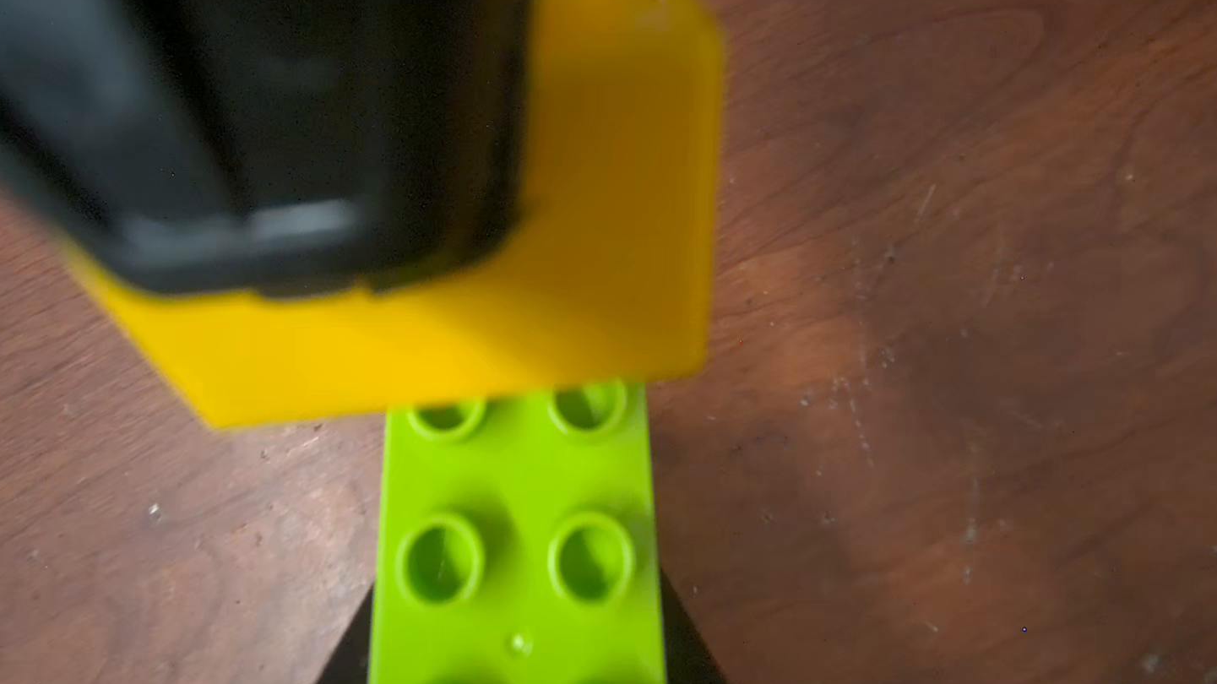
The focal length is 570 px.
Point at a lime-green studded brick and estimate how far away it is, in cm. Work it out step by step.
Pixel: (517, 670)
Edge pixels: (377, 578), (658, 578)
Size in the image = 658 - 377 = 281 px
True size ≈ 3.2 cm
Depth = focal length × true size / size in the image = 570 × 3.2 / 281 = 6.5 cm
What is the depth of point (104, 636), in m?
0.131
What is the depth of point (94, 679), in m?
0.128
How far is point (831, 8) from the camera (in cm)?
15.3
